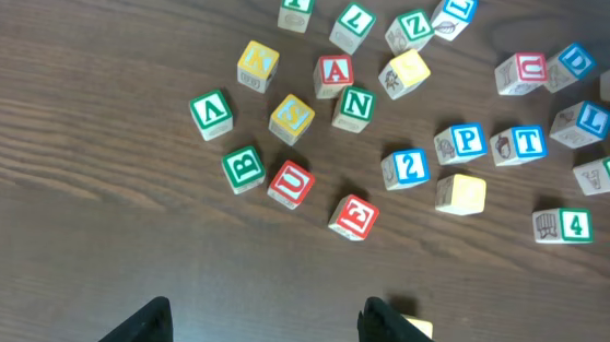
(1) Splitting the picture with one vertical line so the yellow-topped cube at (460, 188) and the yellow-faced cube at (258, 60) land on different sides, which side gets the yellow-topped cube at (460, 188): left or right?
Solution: Right.
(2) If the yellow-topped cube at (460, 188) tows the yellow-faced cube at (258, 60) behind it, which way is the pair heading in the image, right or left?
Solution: Right.
